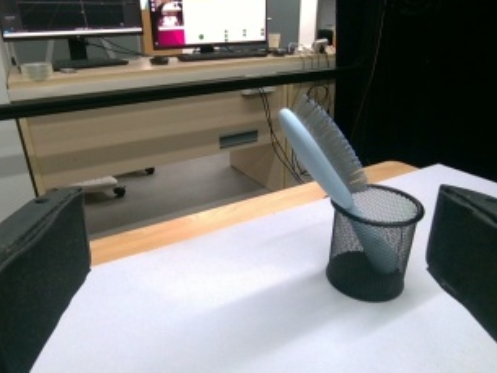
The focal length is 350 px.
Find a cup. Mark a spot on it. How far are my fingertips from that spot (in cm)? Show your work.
Where the fingertips would meet: at (249, 201), depth ≈ 11.4 cm
Cup: at (391, 210), depth ≈ 38.6 cm
Forward = object depth − fingertip depth = 38.6 − 11.4 = 27.2 cm
Right of the fingertips ≈ 18.0 cm
Down from the fingertips ≈ 2.9 cm
Total distance = √(forward² + right² + down²) = √(27.2² + 18.0² + 2.9²) = 32.7 cm
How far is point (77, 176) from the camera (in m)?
1.447
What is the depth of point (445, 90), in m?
1.408
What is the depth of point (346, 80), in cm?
151.1
